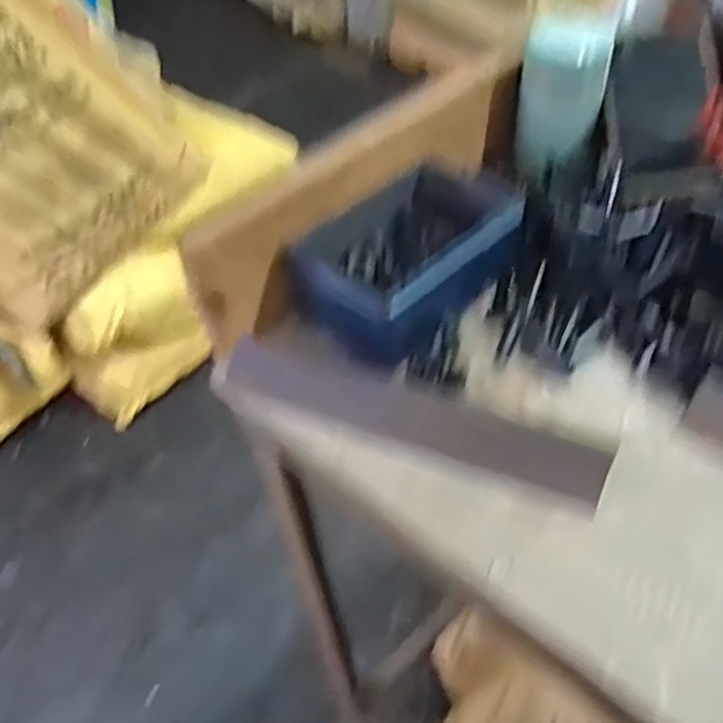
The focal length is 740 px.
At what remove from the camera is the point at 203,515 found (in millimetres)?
1364

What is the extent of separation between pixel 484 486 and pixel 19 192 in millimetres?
1167

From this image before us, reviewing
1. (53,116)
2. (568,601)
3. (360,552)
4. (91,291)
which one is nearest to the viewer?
(568,601)

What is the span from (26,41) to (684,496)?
122.9 centimetres

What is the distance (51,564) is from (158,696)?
363mm

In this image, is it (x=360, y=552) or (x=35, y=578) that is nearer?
(x=360, y=552)

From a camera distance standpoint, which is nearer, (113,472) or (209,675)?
(209,675)

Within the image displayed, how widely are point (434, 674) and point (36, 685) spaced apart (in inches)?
26.24

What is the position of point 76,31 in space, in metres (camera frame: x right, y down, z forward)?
(-0.577, -0.668, 1.488)

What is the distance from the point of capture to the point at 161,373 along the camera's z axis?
1.591 m

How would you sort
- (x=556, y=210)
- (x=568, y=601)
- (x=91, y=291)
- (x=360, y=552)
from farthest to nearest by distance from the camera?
(x=91, y=291) > (x=360, y=552) > (x=556, y=210) > (x=568, y=601)

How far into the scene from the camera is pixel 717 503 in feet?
1.292

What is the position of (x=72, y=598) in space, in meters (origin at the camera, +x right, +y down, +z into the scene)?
(-0.523, 0.428, 1.330)

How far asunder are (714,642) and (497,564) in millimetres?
105

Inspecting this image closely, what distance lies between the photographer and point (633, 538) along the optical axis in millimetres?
383

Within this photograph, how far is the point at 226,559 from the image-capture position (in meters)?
1.295

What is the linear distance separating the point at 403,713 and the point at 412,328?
80.3 cm

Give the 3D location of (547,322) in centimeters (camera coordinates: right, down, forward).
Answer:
(12.4, -2.6, 49.1)

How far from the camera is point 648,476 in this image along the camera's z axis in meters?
0.408

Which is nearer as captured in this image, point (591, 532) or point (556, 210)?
point (591, 532)

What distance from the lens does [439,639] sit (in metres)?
1.125

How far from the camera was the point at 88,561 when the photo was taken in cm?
137.5

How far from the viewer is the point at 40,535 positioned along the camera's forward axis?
1.423 metres
